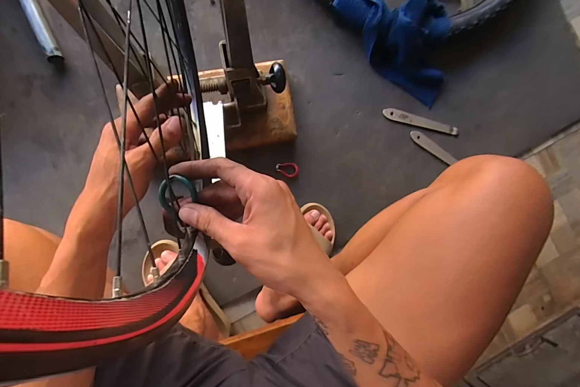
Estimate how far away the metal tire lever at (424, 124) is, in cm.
75.3
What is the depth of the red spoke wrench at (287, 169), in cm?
72.4
